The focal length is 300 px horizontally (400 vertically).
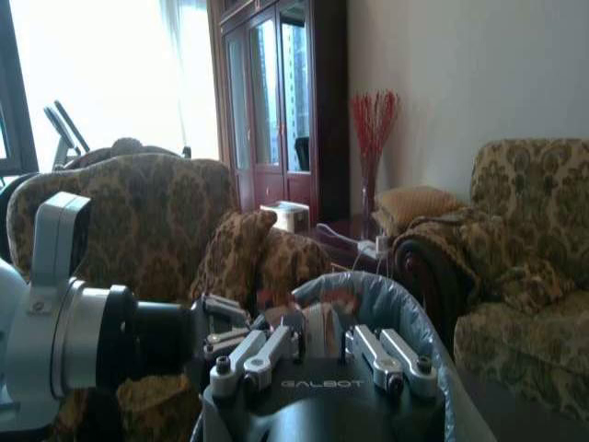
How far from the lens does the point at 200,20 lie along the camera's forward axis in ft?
11.763

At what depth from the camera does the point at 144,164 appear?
4.963ft

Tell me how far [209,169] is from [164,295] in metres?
0.578

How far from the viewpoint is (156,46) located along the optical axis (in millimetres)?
3313

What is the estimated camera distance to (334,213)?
9.310 ft

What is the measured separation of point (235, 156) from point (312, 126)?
58.25 inches

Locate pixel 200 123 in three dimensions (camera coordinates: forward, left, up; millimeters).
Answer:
(3685, 1210, 941)

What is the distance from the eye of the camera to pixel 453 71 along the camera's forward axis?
2095mm

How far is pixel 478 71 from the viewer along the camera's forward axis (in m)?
1.982

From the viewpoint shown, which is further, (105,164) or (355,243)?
(355,243)

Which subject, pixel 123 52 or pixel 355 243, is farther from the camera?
pixel 123 52

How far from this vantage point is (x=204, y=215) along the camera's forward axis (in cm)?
169.9

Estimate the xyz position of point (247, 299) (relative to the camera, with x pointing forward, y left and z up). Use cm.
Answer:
(137.8, 23.5, -25.6)

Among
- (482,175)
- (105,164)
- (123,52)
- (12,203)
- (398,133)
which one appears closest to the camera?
(12,203)

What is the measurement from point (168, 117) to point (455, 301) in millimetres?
3281

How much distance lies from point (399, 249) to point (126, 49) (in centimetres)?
319.9

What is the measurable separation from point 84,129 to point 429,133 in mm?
3199

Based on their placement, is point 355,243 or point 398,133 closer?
point 355,243

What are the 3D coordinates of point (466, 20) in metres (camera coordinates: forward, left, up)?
(1.997, -1.126, 1.029)

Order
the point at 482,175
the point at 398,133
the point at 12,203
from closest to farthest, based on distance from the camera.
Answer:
the point at 12,203, the point at 482,175, the point at 398,133

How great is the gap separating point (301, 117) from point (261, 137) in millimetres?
693

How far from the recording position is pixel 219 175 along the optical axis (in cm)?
178.3

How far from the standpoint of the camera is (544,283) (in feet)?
4.240
